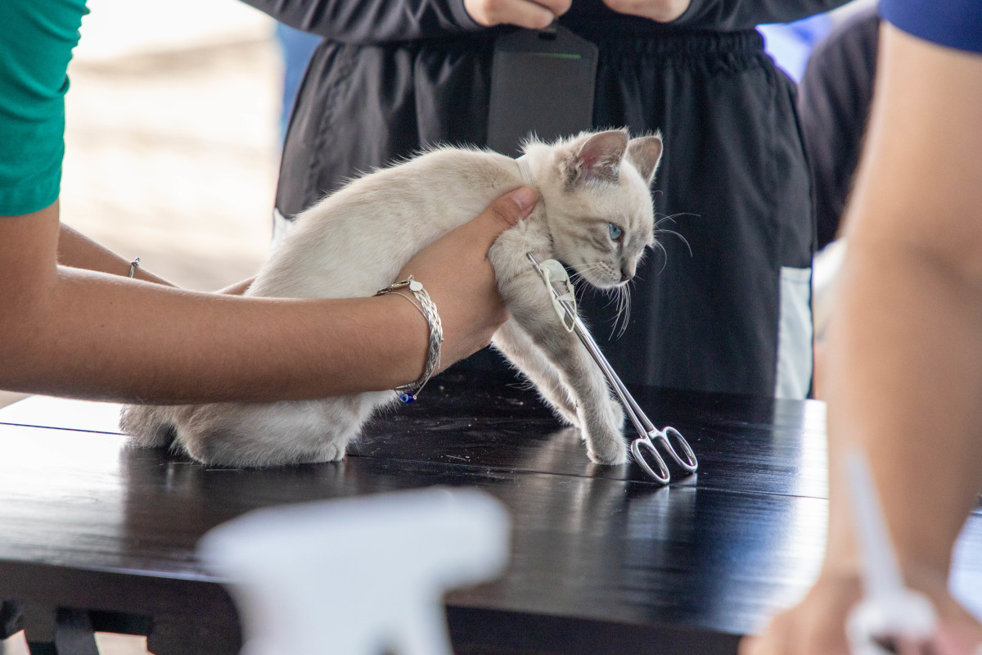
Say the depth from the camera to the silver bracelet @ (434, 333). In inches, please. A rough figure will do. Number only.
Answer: 27
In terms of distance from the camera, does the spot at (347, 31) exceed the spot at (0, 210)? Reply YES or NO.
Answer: YES.
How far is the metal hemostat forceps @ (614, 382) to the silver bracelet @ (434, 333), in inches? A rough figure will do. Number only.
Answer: 4
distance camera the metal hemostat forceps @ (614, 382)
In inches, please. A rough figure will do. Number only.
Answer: 27
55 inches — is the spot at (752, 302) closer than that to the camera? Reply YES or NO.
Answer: YES.
